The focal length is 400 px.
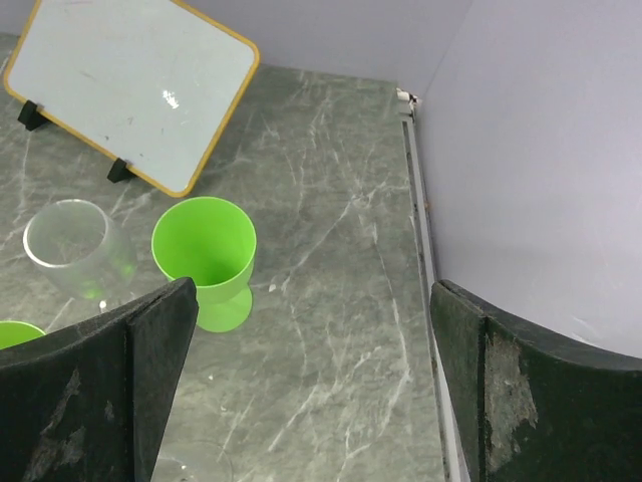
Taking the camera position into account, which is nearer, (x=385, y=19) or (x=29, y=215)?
(x=29, y=215)

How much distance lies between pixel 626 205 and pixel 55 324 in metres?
0.549

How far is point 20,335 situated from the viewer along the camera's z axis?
285mm

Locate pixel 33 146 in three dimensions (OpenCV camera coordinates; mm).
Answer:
(-390, -122, 515)

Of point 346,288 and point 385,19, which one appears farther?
point 385,19

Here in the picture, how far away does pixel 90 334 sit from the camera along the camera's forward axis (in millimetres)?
86

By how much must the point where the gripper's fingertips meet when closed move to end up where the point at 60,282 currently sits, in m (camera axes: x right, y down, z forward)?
(-0.202, 0.017, 0.149)

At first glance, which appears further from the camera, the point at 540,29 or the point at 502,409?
the point at 540,29

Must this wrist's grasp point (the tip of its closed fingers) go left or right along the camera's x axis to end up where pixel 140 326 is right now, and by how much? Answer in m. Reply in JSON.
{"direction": "left", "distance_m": 0.045}

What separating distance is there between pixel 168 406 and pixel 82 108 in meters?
0.514

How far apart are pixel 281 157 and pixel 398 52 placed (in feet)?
0.842

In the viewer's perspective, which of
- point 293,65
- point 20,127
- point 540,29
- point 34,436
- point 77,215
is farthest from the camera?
point 293,65

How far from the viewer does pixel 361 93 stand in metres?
0.660

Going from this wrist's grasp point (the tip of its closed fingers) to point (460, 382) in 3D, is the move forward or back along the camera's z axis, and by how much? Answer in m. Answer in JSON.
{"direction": "back", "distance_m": 0.032}

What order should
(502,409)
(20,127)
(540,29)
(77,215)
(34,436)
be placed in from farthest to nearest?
1. (20,127)
2. (540,29)
3. (77,215)
4. (502,409)
5. (34,436)

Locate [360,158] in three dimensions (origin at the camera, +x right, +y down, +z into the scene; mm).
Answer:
(49, -121, 600)

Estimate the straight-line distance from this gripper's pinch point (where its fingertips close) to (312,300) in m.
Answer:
0.345

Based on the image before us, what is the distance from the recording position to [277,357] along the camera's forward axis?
451 mm

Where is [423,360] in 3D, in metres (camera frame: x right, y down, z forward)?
(0.116, 0.149, 0.479)

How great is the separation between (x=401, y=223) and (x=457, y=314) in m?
0.447

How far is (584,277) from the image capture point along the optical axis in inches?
12.59

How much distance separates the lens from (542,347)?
3.20 inches

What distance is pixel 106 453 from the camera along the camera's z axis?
8.6 cm

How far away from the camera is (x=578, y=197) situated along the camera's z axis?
1.087 feet

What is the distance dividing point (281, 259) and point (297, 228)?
50 mm

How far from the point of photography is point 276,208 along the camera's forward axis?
21.17 inches

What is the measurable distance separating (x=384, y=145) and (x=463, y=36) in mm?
186
